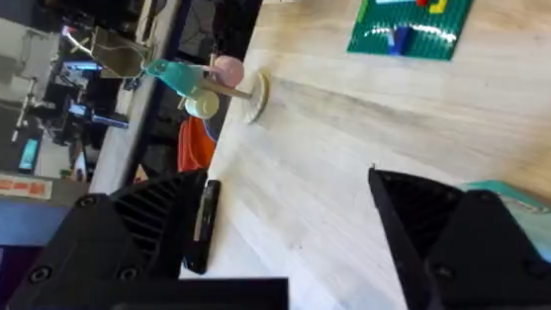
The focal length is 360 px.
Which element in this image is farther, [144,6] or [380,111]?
[144,6]

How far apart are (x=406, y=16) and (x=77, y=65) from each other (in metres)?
2.105

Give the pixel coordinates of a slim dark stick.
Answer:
(201, 224)

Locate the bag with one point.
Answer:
(547, 242)

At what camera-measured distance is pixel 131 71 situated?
7.067 feet

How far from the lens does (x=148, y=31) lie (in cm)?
232.7

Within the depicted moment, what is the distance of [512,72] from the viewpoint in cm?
30.3

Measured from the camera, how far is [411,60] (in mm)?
396

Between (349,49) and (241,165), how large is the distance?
30.2 cm

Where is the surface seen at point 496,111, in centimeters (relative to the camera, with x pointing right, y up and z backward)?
(19.2, 3.8, -30.9)

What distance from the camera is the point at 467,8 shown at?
34.7 cm

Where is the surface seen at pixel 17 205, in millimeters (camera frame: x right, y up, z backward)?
(-1898, -374, -2722)

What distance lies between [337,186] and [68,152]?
6.005m

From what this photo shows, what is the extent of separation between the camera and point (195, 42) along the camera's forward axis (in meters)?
3.153

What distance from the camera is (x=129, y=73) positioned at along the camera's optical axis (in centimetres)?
214.6

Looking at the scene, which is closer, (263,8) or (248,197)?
(248,197)

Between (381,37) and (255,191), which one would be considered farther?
(255,191)

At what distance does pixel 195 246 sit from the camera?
71.1cm

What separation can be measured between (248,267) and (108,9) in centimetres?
207.8
